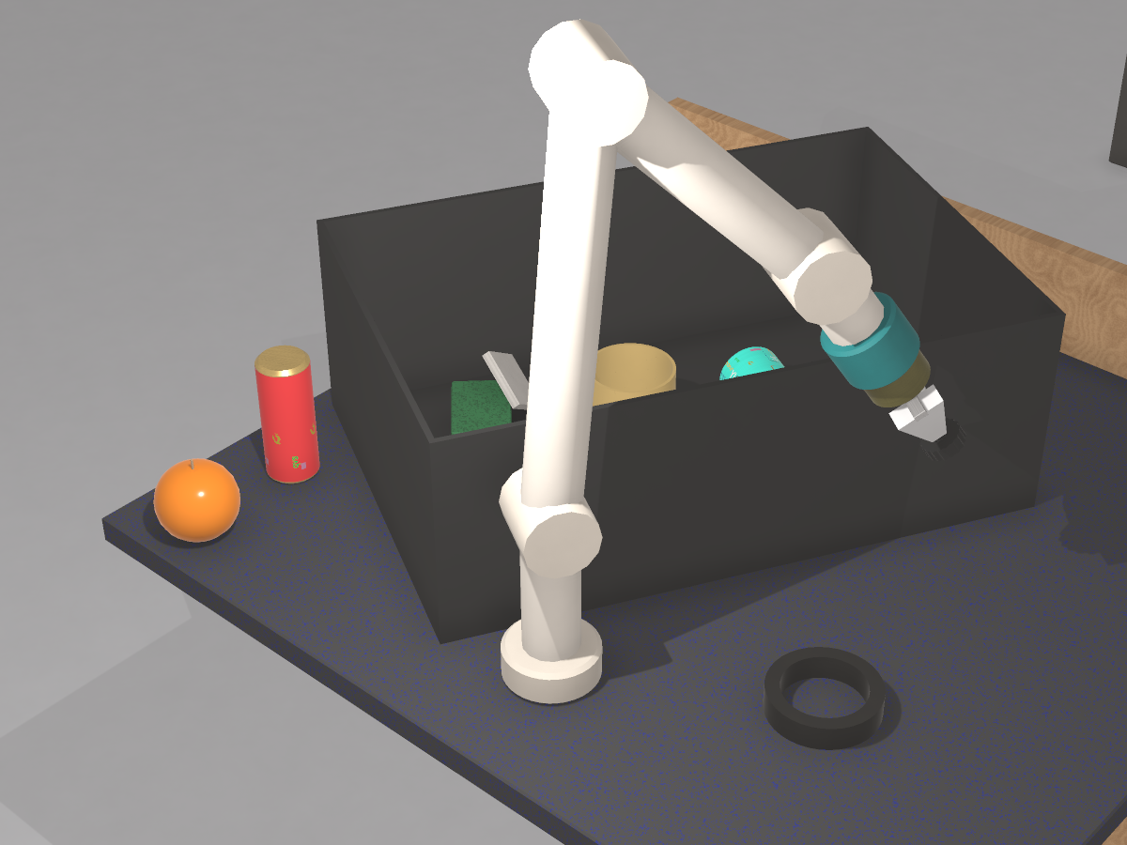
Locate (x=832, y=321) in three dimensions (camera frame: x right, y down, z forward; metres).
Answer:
(0.214, -0.080, 1.586)

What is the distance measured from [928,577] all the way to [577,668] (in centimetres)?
36.5

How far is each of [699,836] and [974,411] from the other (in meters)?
0.502

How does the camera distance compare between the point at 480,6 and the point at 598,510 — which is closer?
the point at 598,510

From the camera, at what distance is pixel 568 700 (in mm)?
1707

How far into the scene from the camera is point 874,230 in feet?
7.016

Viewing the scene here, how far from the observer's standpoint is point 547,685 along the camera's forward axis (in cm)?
169.3

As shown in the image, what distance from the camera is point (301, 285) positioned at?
12.090 feet

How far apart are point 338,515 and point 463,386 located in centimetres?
20.3

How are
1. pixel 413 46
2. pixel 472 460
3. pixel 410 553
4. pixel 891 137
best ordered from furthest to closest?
pixel 413 46
pixel 891 137
pixel 410 553
pixel 472 460

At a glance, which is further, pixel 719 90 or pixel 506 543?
pixel 719 90

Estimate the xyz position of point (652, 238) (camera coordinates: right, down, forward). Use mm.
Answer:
(93, -194, 2096)

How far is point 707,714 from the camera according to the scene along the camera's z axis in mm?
1699

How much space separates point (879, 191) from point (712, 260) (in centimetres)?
19.1

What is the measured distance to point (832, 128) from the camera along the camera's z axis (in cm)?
420.2

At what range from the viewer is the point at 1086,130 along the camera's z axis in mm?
4189

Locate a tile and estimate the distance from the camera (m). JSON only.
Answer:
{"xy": [509, 377], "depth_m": 2.019}

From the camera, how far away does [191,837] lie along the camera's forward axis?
2.564m
